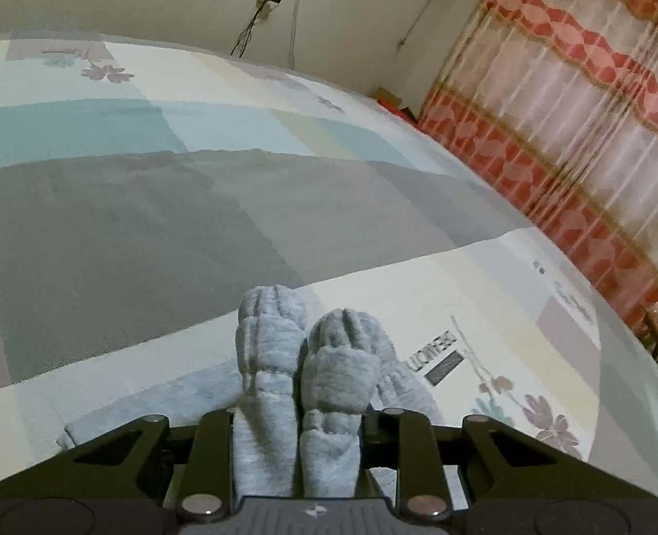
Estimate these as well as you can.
Does the grey garment at [324, 378] lie farther from the camera than the bed at [148, 220]? Format: JSON
=> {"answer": false}
Going by depth from the camera, is the curtain at [584, 107] the nearer one relative to pixel [90, 202]? Format: JSON
=> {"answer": false}
I want to know how far pixel [528, 183] is from the camera. Give it in cm. Format: JSON
=> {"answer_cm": 210.9}
Which one is closer to the lens, pixel [381, 435] or pixel [245, 2], in this image? Format: JSON
=> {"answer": "pixel [381, 435]"}
does pixel [217, 39] exceed 80 centimeters in distance from the camera
Format: JSON
=> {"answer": true}
If I'm looking through this camera, how far away is pixel [375, 164] in cm? Format: JSON
=> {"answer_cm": 70.9}
